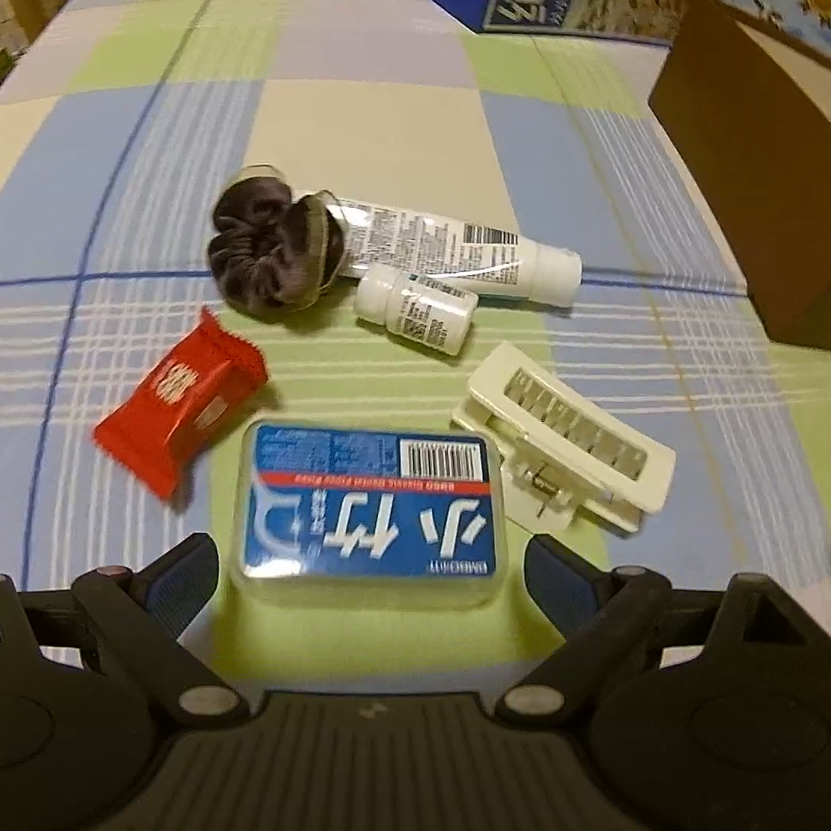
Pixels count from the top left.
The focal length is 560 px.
[request] In the real world, how long is the red snack packet at x=181, y=411?
A: 6.3 centimeters
B: 3.7 centimeters
[reply] A
[request] Which is the more faraway one, the blue-and-white label at x=373, y=513 or the checked blue-and-green tablecloth at x=386, y=121?
A: the blue-and-white label
B: the checked blue-and-green tablecloth
[reply] B
